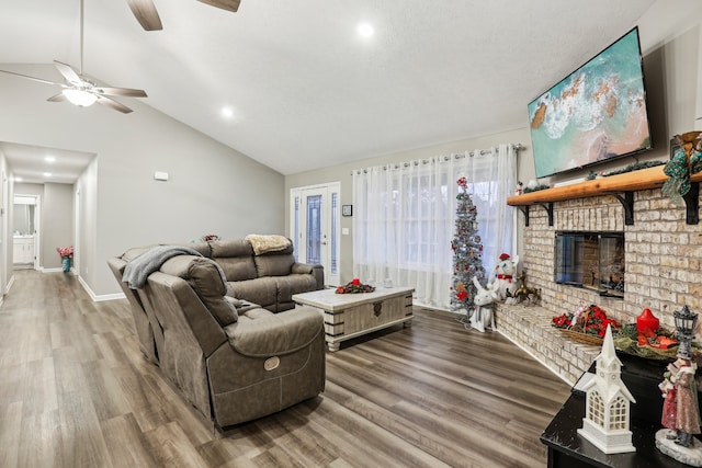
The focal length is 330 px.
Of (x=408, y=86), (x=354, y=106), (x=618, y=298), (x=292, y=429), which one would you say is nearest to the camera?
(x=292, y=429)

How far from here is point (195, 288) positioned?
5.69 ft

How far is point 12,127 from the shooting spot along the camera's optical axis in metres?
4.61

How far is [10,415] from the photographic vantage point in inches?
79.0

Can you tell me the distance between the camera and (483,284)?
3957 millimetres

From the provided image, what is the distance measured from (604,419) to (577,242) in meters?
2.42

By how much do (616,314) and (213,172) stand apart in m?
6.39

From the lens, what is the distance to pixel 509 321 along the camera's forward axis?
134 inches

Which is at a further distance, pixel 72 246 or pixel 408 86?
pixel 72 246

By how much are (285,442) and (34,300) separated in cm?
563

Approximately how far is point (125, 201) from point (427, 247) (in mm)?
4888

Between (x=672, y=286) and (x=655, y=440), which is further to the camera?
(x=672, y=286)

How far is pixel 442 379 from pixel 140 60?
5329 millimetres

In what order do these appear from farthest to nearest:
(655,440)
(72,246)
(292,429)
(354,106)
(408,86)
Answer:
(72,246)
(354,106)
(408,86)
(292,429)
(655,440)

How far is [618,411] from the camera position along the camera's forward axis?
46.1 inches

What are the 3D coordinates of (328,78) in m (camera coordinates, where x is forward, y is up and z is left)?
(4.00, 1.86, 0.27)

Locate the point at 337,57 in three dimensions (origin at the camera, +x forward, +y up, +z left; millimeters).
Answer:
(3611, 1906, 148)

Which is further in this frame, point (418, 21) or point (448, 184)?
point (448, 184)

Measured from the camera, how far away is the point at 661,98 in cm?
241

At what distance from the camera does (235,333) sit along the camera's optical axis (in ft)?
5.91

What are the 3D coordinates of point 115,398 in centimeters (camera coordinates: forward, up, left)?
(221, -109, 156)

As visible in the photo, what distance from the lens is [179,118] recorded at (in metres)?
5.97

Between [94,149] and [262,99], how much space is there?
9.30 feet
